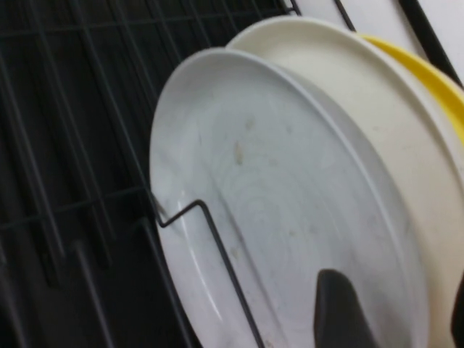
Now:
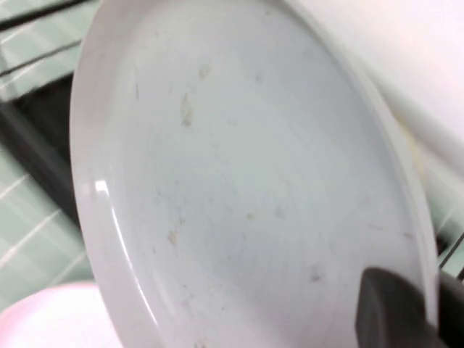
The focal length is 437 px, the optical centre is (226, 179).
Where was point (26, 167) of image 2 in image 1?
out of view
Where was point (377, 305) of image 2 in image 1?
on the gripper
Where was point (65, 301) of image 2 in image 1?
out of view
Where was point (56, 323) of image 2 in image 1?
out of view
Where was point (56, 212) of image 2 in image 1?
out of view
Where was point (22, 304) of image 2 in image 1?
out of view
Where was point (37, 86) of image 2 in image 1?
out of view
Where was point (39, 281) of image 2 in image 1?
out of view
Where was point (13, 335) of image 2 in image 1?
out of view
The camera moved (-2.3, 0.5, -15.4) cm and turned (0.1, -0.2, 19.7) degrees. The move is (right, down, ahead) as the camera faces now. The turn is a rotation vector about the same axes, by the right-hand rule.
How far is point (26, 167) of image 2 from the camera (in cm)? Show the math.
Match in image 1: out of view, so can't triangulate
Depth by eye ≈ 44.9 cm
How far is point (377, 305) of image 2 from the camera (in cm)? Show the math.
Match in image 1: it moves with the camera, so can't triangulate
Depth by eye ≈ 9.4 cm
